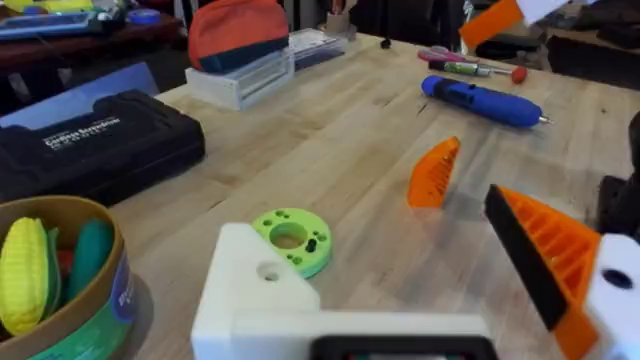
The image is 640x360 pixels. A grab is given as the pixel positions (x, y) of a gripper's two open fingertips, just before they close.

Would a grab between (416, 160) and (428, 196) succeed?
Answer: No

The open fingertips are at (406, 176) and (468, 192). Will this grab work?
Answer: No

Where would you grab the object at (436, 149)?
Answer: [[408, 156], [466, 171]]

